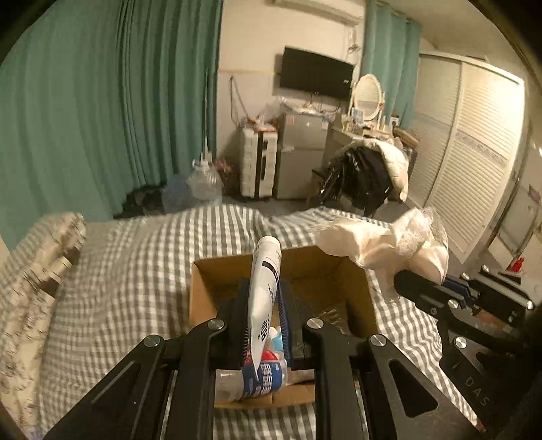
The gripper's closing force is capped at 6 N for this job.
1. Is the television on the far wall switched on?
No, its screen is dark.
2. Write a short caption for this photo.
Gripper over an open box on a bed
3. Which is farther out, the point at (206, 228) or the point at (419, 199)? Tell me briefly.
The point at (419, 199), I'd say.
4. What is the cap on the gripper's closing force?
6 N
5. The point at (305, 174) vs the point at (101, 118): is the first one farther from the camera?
yes
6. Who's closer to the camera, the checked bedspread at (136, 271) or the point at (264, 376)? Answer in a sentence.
The point at (264, 376) is the nearer one.
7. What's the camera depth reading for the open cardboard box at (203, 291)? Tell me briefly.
About 26.9 cm.
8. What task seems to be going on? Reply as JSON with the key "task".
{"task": "moving items into or out of an open cardboard box on a bed"}
